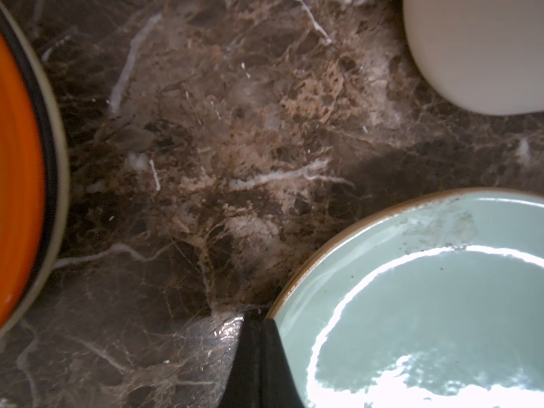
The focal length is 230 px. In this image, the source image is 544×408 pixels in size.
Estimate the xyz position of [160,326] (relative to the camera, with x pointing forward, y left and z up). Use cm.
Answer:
(10.4, 5.2, -5.4)

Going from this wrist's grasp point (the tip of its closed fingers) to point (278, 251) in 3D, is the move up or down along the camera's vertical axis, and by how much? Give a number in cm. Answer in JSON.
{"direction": "up", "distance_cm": 3.0}

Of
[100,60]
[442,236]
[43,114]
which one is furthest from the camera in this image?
[442,236]

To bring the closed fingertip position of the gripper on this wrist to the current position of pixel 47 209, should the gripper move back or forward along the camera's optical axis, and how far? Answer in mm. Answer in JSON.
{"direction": "back", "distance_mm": 28}

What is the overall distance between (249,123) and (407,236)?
0.281 ft

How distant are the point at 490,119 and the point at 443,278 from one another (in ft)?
0.262

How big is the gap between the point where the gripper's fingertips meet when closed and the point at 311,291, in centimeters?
3.0

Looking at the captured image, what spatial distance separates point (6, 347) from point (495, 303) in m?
0.227

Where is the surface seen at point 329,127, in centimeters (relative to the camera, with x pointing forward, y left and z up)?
(10.8, -2.6, 3.3)

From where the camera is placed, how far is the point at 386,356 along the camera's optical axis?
11.8 cm

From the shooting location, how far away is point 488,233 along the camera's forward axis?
110mm

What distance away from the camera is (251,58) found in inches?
3.84

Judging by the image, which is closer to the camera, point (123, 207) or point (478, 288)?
point (123, 207)

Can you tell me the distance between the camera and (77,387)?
0.328 feet

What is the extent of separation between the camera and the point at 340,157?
0.111 meters

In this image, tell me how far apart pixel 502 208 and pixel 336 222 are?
0.069 metres

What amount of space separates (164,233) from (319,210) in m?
0.072

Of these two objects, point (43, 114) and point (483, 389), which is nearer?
point (43, 114)

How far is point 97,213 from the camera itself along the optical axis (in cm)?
9.3

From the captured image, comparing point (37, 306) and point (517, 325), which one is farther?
point (517, 325)

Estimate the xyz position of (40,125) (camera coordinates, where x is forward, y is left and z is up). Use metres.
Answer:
(0.062, 0.067, 0.021)

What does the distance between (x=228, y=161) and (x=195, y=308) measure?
66 millimetres

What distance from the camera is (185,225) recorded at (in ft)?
0.330

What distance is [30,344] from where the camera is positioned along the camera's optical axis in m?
0.094

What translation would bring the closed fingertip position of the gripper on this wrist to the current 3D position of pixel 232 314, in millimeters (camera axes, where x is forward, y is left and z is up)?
(17, 13, 0)

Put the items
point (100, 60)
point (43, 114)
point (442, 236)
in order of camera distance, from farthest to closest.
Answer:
point (442, 236)
point (100, 60)
point (43, 114)

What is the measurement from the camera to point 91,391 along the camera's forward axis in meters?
0.102
